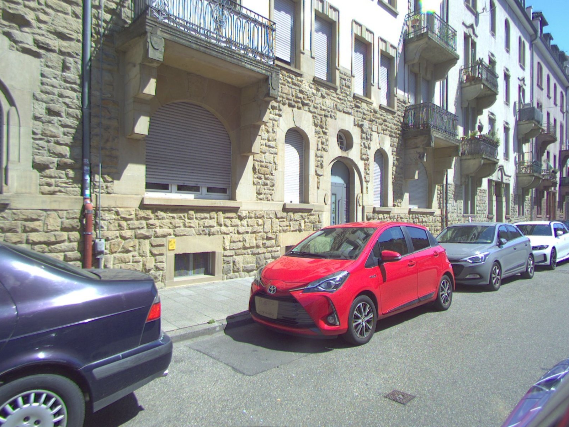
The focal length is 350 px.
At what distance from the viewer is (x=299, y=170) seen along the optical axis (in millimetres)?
10042

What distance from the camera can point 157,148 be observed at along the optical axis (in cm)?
705

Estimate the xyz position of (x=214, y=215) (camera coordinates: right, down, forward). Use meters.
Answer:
(-1.56, 0.03, 7.71)

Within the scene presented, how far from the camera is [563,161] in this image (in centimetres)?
3699

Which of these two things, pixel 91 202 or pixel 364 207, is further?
pixel 364 207

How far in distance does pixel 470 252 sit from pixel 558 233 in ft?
20.9

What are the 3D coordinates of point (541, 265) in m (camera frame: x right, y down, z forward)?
(8.03, 1.59, 11.66)

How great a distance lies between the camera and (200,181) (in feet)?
25.6

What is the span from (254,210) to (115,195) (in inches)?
130

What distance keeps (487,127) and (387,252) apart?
64.1 feet

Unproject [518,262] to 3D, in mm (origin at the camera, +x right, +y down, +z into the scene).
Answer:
(5608, 1133, 8907)

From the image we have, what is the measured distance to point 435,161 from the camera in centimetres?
1588

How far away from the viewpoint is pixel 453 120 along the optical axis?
49.7ft

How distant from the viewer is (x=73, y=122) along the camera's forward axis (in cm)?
574

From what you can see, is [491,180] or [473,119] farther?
[491,180]

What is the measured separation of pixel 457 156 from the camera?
58.2 ft

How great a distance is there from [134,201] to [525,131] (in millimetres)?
27797

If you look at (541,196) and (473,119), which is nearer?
(473,119)

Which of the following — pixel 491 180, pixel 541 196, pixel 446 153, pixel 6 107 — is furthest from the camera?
pixel 541 196

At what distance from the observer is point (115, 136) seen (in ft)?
20.5

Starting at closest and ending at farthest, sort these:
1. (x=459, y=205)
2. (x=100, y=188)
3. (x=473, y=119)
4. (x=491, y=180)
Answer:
(x=100, y=188) < (x=459, y=205) < (x=473, y=119) < (x=491, y=180)

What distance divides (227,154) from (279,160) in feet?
5.04

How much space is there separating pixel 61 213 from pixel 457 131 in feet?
57.4
